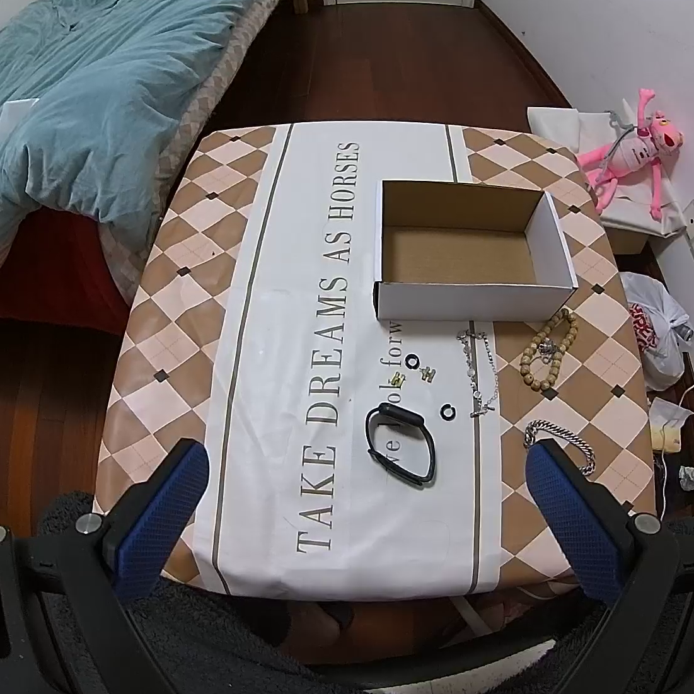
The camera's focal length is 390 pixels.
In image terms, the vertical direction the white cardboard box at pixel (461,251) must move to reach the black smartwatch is down.
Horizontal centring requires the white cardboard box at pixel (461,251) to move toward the left.
